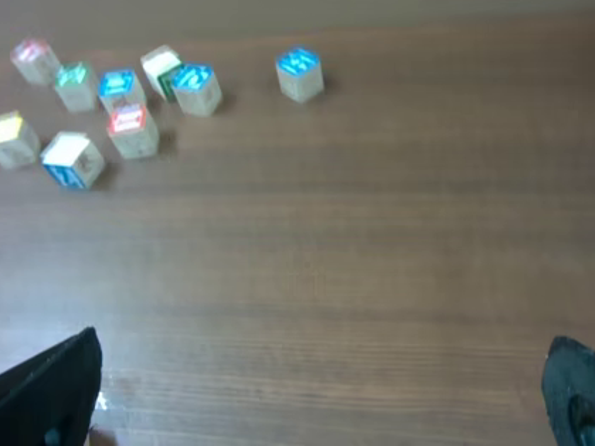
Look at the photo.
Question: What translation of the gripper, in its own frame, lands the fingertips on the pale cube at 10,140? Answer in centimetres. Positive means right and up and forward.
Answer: (-27.1, -5.4, 30.1)

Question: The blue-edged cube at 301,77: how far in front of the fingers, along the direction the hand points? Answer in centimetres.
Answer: 33.5

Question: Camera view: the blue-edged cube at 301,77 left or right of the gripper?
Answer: left

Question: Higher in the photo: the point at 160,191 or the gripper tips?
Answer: the point at 160,191

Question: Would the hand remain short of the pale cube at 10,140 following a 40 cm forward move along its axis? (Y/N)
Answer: N

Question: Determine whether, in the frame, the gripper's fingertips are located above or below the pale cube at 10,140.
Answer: below

